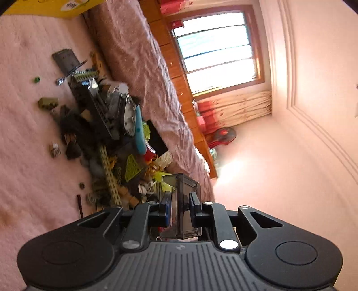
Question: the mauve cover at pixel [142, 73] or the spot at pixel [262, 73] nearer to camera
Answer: Going with the mauve cover at pixel [142, 73].

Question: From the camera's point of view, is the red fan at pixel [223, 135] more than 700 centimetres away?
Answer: no

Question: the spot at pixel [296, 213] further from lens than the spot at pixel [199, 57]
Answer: no

